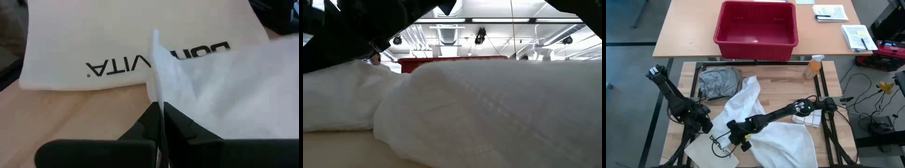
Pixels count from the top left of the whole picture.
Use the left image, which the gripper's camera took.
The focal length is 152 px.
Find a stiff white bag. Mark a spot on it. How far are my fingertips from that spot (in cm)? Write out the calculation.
Where the fingertips would meet: pixel (163, 110), depth: about 10.9 cm
Stiff white bag: pixel (93, 47), depth: about 18.0 cm
Ahead = object depth - fingertip depth = 18.0 - 10.9 = 7.1 cm
Right of the fingertips: about -7.6 cm
Down from the fingertips: about -6.3 cm
Straight-line distance = sqrt(ahead^2 + right^2 + down^2) = sqrt(7.1^2 + (-7.6)^2 + (-6.3)^2) = 12.2 cm
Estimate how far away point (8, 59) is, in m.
0.17
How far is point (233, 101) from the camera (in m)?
0.17
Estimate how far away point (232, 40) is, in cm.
20.4
